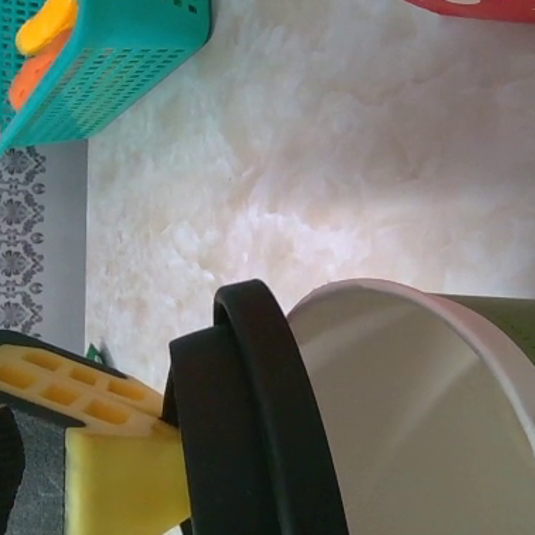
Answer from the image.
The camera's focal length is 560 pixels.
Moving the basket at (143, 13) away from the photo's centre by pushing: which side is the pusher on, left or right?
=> right
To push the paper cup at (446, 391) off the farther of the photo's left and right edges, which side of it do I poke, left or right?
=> right
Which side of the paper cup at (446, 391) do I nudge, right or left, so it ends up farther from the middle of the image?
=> left
